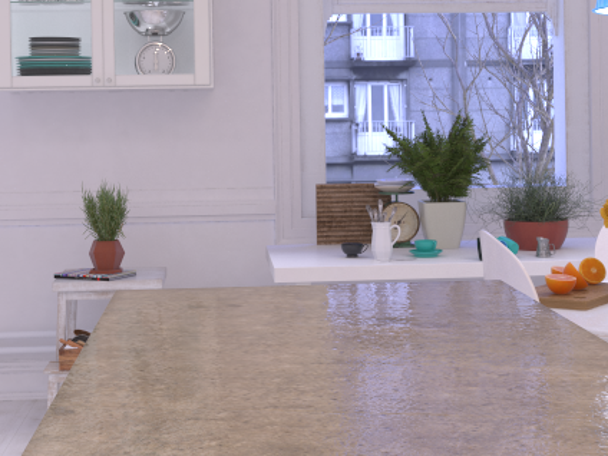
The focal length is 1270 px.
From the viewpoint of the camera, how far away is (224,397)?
1325 millimetres

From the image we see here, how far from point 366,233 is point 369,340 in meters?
3.35

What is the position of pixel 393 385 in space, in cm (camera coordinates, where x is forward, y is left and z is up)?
(137, -10, -17)

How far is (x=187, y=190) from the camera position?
5226 mm

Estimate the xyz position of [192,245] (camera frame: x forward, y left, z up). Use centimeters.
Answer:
(525, 46, -7)

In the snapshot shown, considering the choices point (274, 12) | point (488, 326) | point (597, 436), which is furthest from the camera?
point (274, 12)

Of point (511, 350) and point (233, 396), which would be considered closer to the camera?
point (233, 396)

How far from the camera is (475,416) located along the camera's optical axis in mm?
1226

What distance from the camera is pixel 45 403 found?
5.12 metres

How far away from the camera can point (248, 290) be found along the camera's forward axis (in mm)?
2115

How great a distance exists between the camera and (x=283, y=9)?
204 inches

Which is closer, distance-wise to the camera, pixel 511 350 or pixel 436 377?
pixel 436 377

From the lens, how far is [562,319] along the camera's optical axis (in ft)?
5.82

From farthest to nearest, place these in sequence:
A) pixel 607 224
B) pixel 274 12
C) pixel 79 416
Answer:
1. pixel 274 12
2. pixel 607 224
3. pixel 79 416

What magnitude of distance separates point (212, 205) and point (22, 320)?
2.96 feet

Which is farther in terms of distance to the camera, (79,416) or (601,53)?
(601,53)

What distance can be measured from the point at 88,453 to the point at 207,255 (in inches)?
163

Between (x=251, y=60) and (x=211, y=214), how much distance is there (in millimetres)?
651

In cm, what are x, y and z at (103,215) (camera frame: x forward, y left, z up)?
(468, 73, 5)

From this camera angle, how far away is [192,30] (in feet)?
15.7

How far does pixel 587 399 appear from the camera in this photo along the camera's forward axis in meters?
1.29

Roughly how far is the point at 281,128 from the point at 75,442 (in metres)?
4.12

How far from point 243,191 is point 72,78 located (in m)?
0.88
